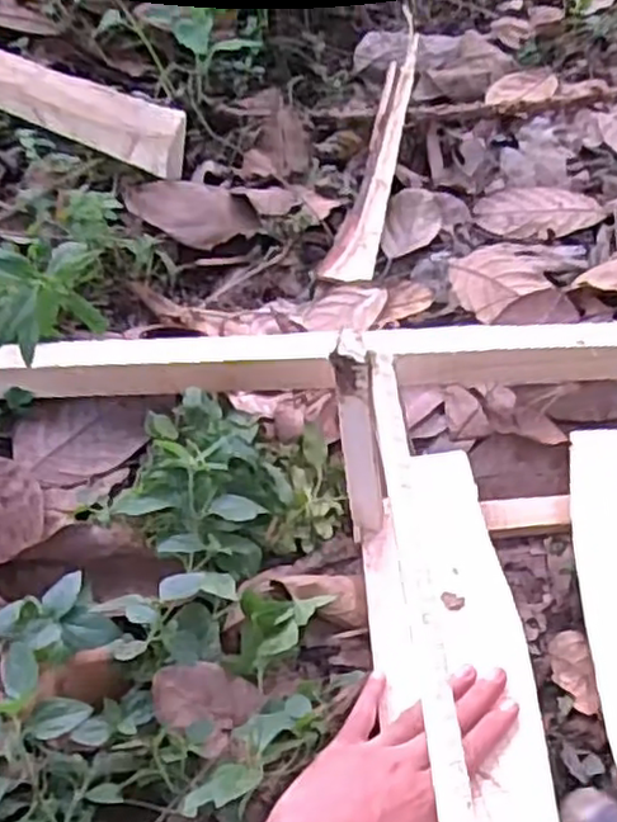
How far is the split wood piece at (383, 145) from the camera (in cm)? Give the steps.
Edge pixels: (411, 6), (323, 281)
True size ~ 28.3 cm
Size in the image = sqrt((411 - 323)**2 + (281 - 6)**2) = 289 px
Focal length ~ 830 px
Distance from the camera = focal length * true size / size in the image = 830 * 28.3 / 289 = 81.3 cm
